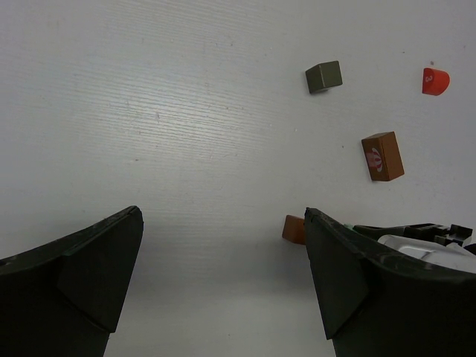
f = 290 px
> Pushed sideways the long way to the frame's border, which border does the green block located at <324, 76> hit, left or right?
left
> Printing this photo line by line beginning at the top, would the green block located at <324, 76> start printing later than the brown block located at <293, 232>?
no
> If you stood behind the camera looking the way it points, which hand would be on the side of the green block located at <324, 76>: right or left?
right
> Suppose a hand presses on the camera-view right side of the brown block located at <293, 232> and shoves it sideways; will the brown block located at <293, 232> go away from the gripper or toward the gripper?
toward the gripper
